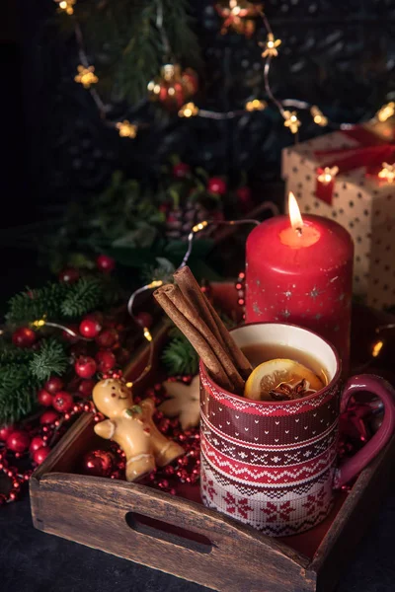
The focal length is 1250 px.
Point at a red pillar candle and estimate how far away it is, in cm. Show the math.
Location: (301, 275)
Endpoints: (270, 220), (347, 368)
Size in pixels = sqrt((347 - 270)**2 + (368 - 220)**2) = 167 px
True size ~ 11.6 cm
Distance = focal length * true size / size in pixels = 1250 * 11.6 / 167 = 86.8 cm
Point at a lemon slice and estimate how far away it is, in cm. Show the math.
Location: (277, 377)
Endpoints: (246, 383), (313, 372)
Size in pixels = sqrt((313 - 246)**2 + (383 - 372)**2) = 68 px
True size ~ 4.3 cm
Distance = focal length * true size / size in pixels = 1250 * 4.3 / 68 = 79.0 cm
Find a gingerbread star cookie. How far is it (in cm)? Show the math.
Location: (183, 402)
Endpoints: (178, 382), (188, 426)
Size in pixels = sqrt((188 - 178)**2 + (426 - 382)**2) = 45 px
True size ~ 3.3 cm
Distance = focal length * true size / size in pixels = 1250 * 3.3 / 45 = 91.7 cm
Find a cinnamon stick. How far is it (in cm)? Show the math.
Location: (211, 319)
Endpoints: (178, 269), (249, 375)
Size in pixels = sqrt((249 - 178)**2 + (375 - 269)**2) = 128 px
True size ~ 8.1 cm
Distance = focal length * true size / size in pixels = 1250 * 8.1 / 128 = 79.1 cm
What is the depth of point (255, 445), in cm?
76.6
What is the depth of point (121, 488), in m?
0.79
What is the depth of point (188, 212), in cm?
110.4
